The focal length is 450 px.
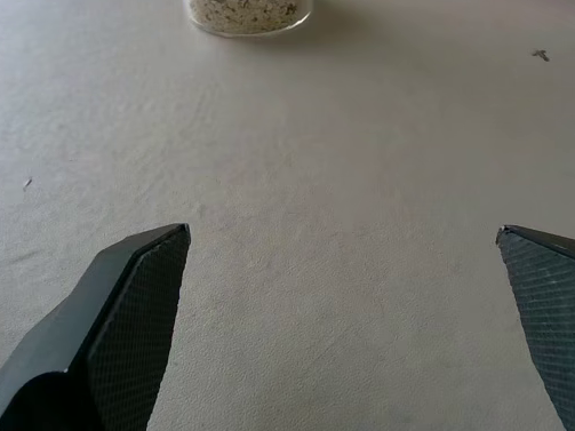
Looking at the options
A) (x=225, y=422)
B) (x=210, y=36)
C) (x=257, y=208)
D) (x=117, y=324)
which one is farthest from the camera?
(x=210, y=36)

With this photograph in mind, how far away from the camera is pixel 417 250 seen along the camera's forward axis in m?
0.13

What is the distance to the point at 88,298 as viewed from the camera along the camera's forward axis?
6.7 cm

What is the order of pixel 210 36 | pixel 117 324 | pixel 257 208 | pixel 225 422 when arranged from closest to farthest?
pixel 117 324 → pixel 225 422 → pixel 257 208 → pixel 210 36

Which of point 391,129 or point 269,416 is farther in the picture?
point 391,129

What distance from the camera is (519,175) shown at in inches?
5.94

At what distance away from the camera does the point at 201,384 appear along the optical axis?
0.363ft

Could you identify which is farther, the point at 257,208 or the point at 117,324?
the point at 257,208

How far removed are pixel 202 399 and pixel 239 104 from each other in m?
0.11

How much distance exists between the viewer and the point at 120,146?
6.25 inches

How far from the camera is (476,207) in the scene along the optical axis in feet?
0.47

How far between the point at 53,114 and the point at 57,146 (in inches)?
0.72

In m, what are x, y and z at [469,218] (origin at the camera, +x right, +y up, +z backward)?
(0.057, -0.001, -0.140)

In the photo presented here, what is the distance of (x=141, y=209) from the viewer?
142 millimetres

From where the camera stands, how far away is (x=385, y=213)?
14.3cm

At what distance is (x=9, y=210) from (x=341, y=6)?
171 mm

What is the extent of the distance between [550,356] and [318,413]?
5.2 cm

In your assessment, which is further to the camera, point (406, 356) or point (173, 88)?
point (173, 88)

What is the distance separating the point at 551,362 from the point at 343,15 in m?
0.18

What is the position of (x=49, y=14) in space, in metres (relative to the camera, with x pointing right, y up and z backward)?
(-0.111, 0.094, -0.209)

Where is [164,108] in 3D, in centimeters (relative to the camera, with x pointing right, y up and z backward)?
(-4.7, 4.1, -17.2)

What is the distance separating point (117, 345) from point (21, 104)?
0.14 metres

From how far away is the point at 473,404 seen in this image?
0.350ft
